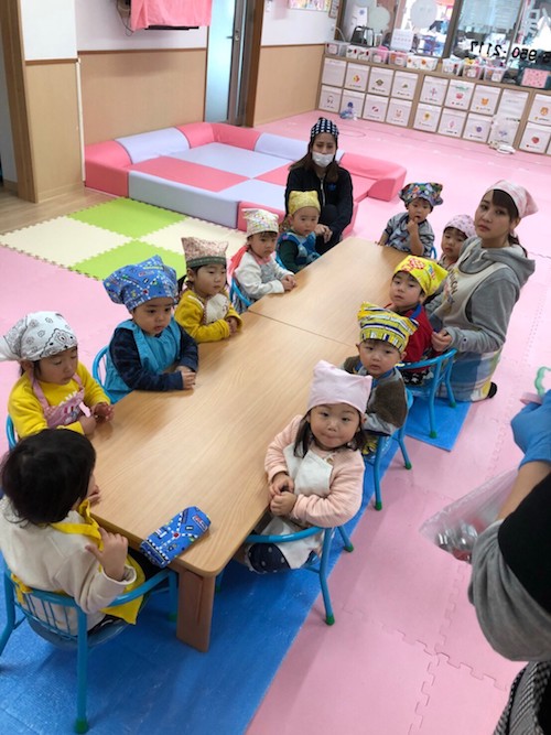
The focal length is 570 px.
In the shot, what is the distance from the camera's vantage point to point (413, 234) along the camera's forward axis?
11.4 feet

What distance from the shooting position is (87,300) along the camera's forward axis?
12.4ft

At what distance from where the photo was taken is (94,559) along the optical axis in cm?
140

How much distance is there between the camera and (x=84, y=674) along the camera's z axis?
1560 millimetres

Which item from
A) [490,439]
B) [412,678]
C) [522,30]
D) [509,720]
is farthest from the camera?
[522,30]

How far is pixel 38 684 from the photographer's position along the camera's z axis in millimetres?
1729

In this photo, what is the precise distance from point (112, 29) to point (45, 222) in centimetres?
231

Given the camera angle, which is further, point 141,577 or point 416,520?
point 416,520

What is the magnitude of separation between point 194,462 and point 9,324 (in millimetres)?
2208

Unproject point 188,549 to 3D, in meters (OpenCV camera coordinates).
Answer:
(-0.23, 0.48, 1.52)

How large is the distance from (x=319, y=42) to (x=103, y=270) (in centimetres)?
769

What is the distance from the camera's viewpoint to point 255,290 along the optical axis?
2.88 meters

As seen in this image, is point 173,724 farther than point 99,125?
No

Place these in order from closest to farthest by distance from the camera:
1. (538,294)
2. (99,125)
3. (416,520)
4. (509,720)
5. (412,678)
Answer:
(509,720) → (412,678) → (416,520) → (538,294) → (99,125)

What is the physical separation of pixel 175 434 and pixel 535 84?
959 centimetres

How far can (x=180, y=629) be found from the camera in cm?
186

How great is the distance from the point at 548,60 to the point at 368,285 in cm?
821

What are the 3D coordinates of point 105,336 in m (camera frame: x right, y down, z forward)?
(-1.03, -0.19, 3.45)

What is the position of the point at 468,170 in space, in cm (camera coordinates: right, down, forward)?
(273, -278, 804)

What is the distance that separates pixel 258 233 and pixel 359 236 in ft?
9.25

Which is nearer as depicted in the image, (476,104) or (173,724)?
(173,724)

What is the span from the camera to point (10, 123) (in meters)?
4.93

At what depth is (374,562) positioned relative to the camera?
7.59 feet
